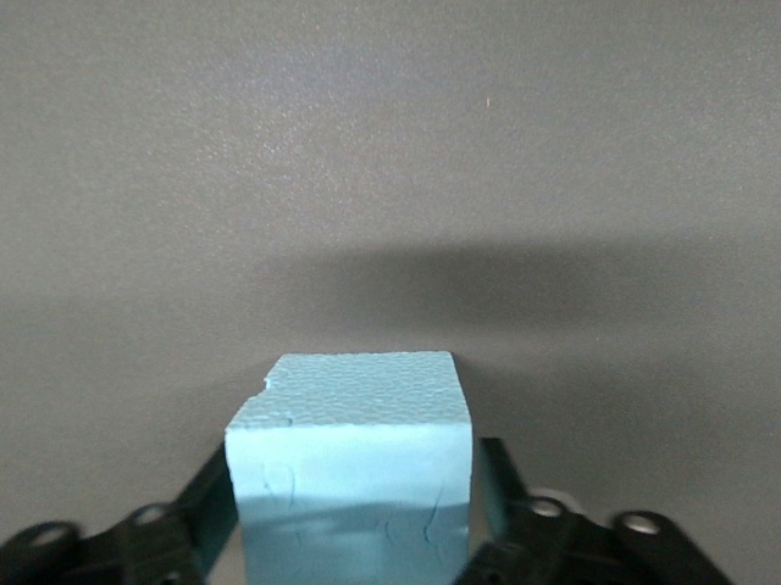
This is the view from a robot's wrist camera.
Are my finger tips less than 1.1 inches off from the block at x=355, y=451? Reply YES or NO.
NO
